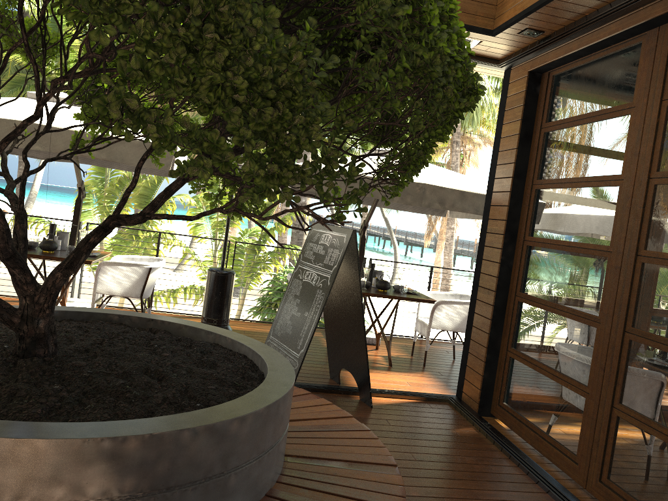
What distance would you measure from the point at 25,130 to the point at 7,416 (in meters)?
1.94

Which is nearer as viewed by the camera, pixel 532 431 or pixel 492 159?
pixel 532 431

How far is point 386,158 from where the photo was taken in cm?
186

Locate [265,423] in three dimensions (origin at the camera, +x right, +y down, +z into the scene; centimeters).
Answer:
(-22, 59, 184)

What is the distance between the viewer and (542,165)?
453 centimetres

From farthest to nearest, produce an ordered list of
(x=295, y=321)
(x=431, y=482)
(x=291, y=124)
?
(x=295, y=321) → (x=431, y=482) → (x=291, y=124)

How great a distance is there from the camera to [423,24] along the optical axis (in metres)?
1.38

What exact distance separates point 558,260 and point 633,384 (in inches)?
43.7

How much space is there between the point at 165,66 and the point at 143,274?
4.87 m

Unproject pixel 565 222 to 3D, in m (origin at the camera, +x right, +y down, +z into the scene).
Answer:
(1.65, -0.12, 4.12)

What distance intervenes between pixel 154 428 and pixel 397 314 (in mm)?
21861

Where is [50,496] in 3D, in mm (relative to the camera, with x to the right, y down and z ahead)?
(-687, 624, 1403)

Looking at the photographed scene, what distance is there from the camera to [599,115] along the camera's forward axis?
3.88 meters

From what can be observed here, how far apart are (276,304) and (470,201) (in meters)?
7.57

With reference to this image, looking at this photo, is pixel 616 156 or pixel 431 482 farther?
pixel 616 156

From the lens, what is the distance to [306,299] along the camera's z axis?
4608 millimetres

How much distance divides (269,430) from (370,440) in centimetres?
80

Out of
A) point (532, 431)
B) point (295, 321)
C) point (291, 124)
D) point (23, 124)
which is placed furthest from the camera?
point (295, 321)

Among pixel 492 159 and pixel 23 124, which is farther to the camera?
pixel 492 159

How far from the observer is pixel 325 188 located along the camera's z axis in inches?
199

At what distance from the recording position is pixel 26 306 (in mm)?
1994

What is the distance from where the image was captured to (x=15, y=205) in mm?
2317

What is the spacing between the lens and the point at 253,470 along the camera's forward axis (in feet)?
5.95
